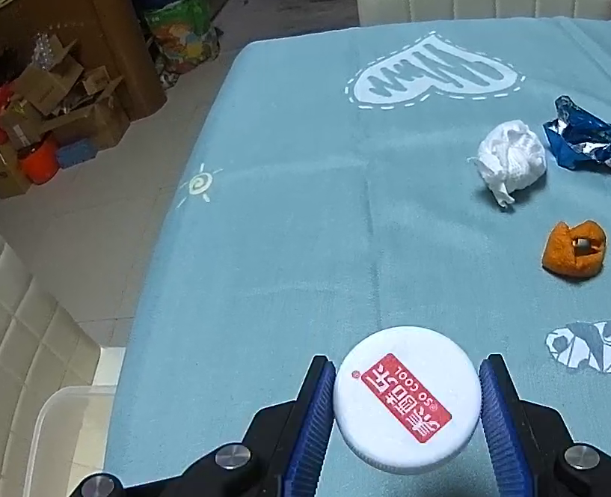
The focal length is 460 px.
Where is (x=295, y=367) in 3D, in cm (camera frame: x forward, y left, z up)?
(23.7, 0.6, -6.2)

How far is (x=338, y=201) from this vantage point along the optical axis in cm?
31.3

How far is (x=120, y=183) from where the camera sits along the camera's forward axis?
1.849 metres

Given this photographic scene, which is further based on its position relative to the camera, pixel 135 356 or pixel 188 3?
pixel 188 3

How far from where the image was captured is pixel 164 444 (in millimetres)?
224

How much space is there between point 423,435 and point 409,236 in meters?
0.186

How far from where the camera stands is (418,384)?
0.362 feet

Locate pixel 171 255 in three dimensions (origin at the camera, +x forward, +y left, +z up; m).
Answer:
(0.318, 0.095, -0.004)

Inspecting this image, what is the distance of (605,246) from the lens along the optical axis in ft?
0.754

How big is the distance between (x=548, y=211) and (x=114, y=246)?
1579mm

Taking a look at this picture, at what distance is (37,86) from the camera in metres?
1.780

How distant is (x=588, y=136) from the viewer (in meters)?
0.282

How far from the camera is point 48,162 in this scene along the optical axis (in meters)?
2.034

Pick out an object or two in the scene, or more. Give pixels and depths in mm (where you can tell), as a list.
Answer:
- clear plastic bin (62, 455)
- red label (405, 409): 107 mm

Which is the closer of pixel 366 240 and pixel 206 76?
pixel 366 240

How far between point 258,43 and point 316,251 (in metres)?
0.371

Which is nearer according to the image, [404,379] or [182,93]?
[404,379]

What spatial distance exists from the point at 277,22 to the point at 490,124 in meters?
2.710
